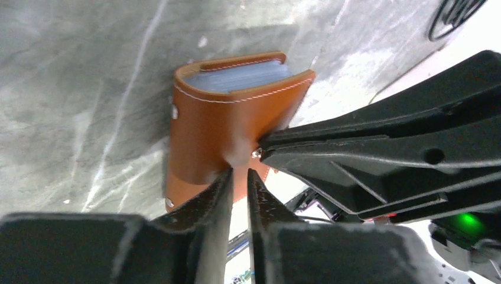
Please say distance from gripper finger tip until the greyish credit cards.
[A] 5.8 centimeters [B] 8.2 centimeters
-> A
